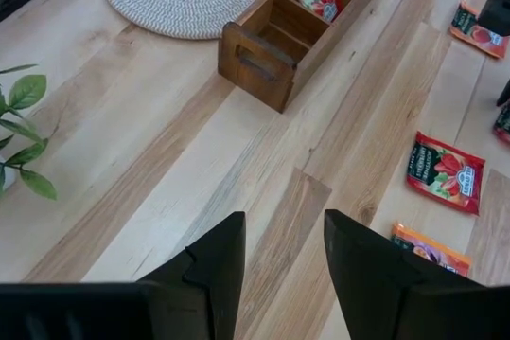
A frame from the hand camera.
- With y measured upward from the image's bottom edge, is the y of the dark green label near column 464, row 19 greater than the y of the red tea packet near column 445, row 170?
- Yes.
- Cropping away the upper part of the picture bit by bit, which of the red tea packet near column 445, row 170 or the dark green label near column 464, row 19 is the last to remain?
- The red tea packet.
